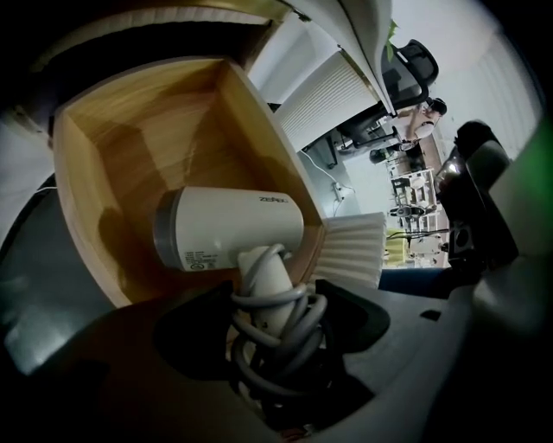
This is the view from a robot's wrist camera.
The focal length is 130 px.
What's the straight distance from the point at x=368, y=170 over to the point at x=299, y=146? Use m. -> The direct distance between the point at x=368, y=170 and the point at x=299, y=146 works out to 3.315 metres.
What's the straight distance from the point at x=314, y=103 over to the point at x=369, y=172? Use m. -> The direct distance between the point at x=314, y=103 and the point at x=369, y=172 works out to 3.534 metres.
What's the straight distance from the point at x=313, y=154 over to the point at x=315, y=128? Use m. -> The direct distance between the point at x=313, y=154 and the point at x=315, y=128 works out to 0.556 metres.
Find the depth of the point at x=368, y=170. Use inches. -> The point at x=368, y=170 has a depth from the camera of 116.8 inches.
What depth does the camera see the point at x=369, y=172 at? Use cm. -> The distance from the camera to the point at x=369, y=172 is 299.9 centimetres.
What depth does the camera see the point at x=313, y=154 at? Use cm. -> The depth of the point at x=313, y=154 is 110.0 centimetres.
